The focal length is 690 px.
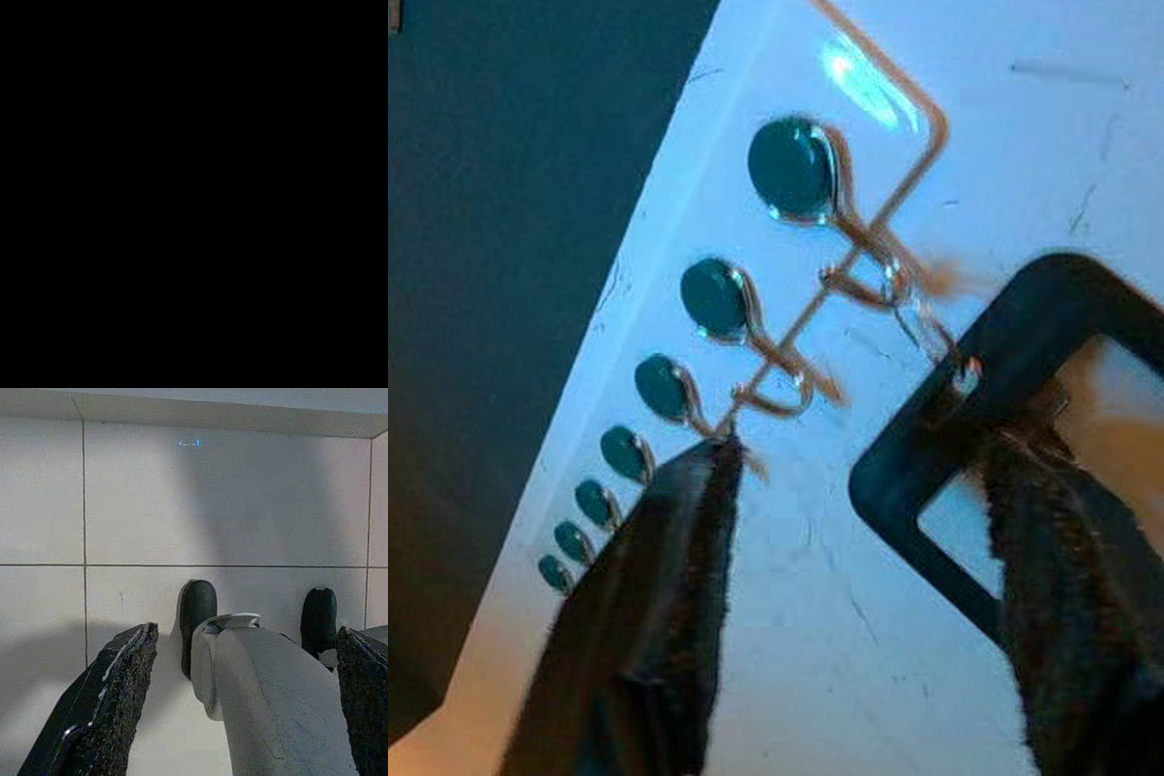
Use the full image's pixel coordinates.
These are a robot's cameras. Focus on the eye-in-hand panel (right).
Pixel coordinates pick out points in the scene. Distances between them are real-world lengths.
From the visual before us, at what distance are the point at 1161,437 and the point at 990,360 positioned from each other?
0.030 metres

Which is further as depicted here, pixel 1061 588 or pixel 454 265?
pixel 454 265

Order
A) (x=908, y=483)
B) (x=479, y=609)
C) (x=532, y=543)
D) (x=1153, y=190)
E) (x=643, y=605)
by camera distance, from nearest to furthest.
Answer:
(x=643, y=605) < (x=1153, y=190) < (x=908, y=483) < (x=532, y=543) < (x=479, y=609)

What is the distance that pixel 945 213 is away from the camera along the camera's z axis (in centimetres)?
12.0

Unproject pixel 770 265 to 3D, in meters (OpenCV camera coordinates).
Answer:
(-0.001, -0.027, 0.150)

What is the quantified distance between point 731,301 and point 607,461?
0.324ft

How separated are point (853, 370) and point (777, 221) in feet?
0.115

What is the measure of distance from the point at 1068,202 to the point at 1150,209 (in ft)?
0.039

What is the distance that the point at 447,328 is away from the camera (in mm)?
271

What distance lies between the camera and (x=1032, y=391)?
0.117m

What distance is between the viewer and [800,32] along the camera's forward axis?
123 millimetres

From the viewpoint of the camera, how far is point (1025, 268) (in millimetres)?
113

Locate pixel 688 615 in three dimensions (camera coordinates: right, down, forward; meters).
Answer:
(-0.010, 0.025, 0.076)

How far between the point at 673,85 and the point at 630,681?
0.123 m

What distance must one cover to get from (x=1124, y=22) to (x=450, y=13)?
16.8 cm

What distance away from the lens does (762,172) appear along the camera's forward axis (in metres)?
0.136

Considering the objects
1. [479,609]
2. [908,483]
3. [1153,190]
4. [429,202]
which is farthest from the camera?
[479,609]

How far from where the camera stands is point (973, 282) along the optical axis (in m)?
0.121

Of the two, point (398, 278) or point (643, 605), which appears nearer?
point (643, 605)

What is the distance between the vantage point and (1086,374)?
0.378ft

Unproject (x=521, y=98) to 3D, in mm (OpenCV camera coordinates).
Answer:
(-66, -75, 180)

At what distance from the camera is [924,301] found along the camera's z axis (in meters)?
0.128

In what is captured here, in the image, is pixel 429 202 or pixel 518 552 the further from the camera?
pixel 518 552
